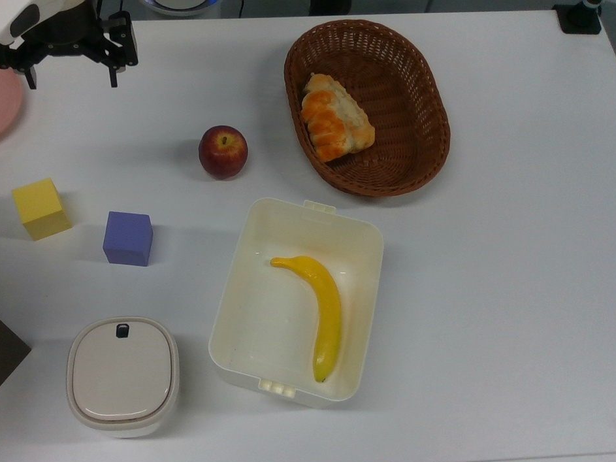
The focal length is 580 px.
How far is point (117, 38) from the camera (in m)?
0.611
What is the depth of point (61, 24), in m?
0.548
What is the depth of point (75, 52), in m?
0.614
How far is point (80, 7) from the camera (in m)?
0.543
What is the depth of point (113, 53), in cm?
65.5
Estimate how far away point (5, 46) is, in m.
0.605
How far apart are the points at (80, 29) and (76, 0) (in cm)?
4.6
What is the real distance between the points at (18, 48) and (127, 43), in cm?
12.5
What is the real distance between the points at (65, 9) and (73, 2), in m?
0.022
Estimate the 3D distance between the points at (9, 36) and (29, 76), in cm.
16.8
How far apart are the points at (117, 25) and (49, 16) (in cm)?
8.9
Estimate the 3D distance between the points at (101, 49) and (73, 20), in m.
0.086
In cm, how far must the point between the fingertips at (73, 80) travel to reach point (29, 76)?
5.3
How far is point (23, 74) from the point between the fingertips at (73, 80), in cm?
5.8
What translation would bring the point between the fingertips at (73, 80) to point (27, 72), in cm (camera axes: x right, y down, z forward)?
-4.0, 0.3, -4.3
